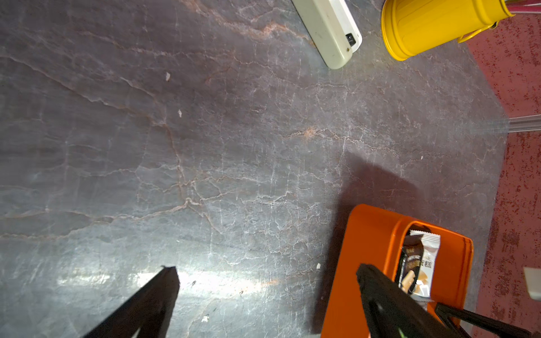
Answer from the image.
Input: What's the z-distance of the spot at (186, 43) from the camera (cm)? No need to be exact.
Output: 17 centimetres.
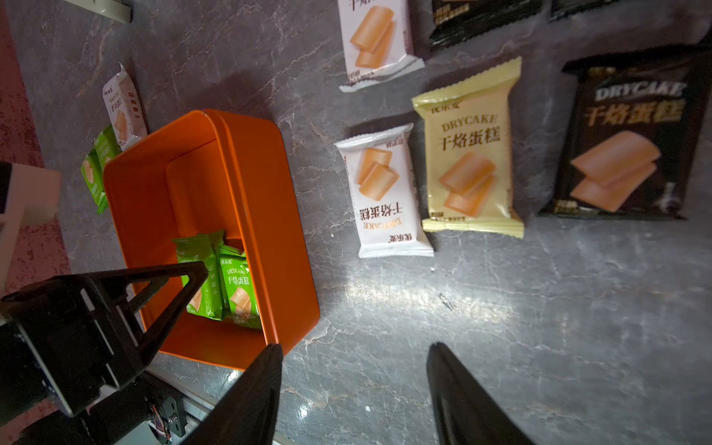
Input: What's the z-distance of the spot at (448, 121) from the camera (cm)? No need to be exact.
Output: 14 centimetres.
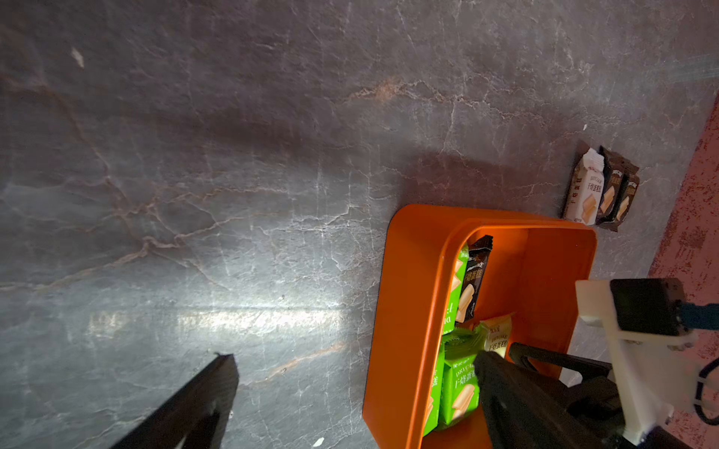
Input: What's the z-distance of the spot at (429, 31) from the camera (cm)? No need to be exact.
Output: 17 centimetres.
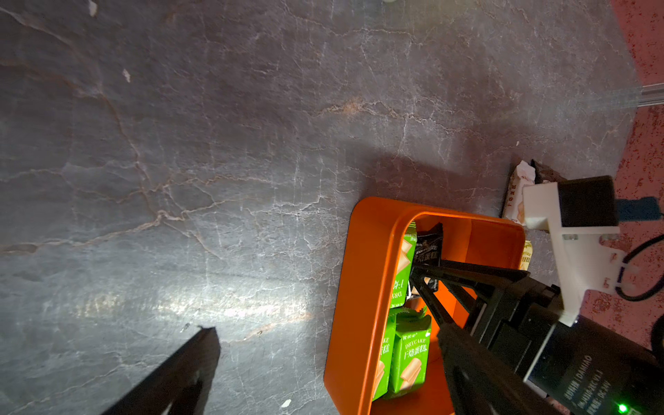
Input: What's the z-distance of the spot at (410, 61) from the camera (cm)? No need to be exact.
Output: 21 centimetres.
